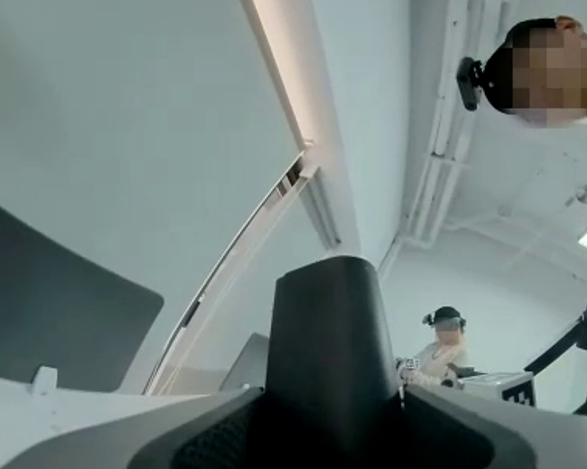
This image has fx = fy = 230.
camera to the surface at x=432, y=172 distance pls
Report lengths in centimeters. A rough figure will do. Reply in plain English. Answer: Estimated at 214 cm.
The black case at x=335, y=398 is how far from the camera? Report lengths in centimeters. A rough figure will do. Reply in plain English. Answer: It's 9 cm away.
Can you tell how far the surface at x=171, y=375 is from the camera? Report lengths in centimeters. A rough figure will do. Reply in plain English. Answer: 82 cm or so.
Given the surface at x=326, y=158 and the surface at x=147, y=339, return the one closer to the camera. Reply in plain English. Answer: The closer one is the surface at x=147, y=339.
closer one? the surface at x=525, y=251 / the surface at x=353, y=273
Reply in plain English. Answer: The surface at x=353, y=273, it seems.
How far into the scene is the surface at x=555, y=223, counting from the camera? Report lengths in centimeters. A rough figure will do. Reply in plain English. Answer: Estimated at 206 cm.
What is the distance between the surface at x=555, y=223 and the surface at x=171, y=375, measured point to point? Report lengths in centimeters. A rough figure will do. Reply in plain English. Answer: Estimated: 441 cm.
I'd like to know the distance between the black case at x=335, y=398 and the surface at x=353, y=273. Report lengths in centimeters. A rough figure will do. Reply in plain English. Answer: Looks like 7 cm.
